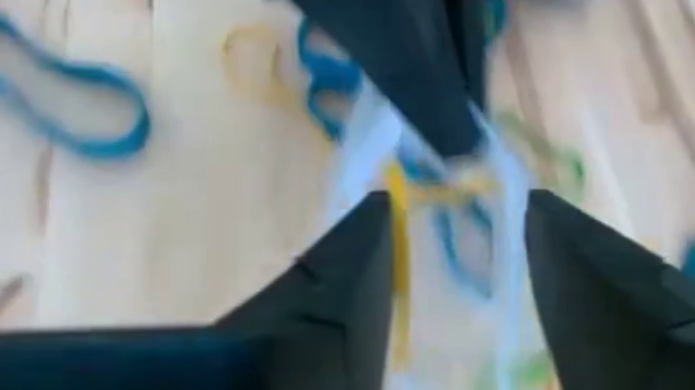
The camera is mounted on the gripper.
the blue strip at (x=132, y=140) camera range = 0.283 m
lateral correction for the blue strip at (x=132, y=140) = Left
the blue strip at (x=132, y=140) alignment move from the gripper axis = Left 0.157 m, down 0.048 m
